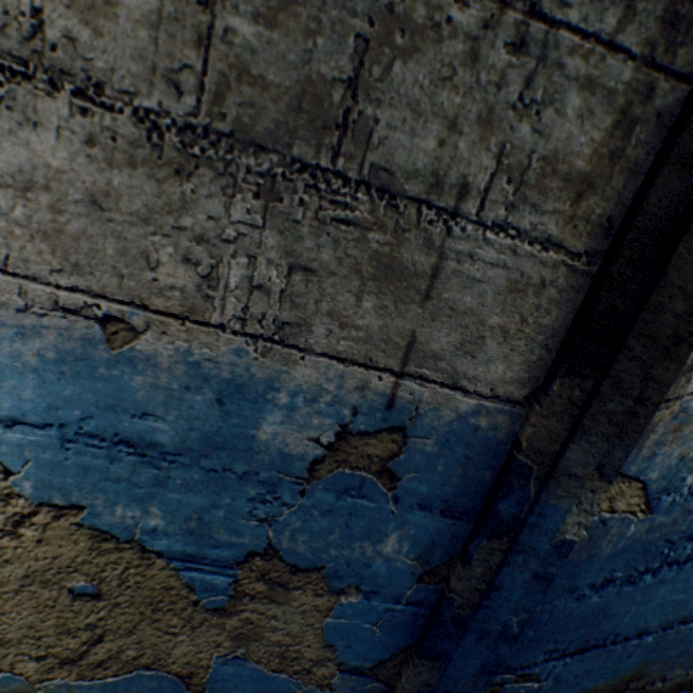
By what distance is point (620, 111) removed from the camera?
0.76 metres

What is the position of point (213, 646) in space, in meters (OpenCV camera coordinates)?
(-0.36, 0.83, 1.31)

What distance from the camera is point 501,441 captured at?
1040mm

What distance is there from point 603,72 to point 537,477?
82cm

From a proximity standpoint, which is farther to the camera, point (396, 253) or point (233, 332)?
point (233, 332)

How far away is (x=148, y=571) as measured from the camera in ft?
3.94

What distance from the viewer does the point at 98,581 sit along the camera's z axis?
121 centimetres

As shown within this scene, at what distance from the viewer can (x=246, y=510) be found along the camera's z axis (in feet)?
3.68

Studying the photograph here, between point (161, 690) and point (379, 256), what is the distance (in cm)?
140

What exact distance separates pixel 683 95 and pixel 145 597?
1613 mm

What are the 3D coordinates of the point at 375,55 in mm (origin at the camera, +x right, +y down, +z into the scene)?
(49, -474, 742)

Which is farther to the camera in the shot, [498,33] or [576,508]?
[576,508]

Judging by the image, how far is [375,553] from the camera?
118cm

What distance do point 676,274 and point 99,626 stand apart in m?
1.61

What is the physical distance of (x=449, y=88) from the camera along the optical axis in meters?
0.76

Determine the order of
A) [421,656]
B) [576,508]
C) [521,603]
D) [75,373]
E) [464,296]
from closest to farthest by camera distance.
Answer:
1. [464,296]
2. [75,373]
3. [576,508]
4. [521,603]
5. [421,656]

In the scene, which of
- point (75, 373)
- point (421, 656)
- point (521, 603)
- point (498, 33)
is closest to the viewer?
point (498, 33)

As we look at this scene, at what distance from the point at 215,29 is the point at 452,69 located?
0.38 metres

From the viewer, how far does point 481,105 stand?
2.51 ft

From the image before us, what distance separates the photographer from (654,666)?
1.37m

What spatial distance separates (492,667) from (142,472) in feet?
3.66

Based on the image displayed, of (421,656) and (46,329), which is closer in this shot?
(46,329)

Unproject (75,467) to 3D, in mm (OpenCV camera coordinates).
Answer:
(-592, 265, 1075)
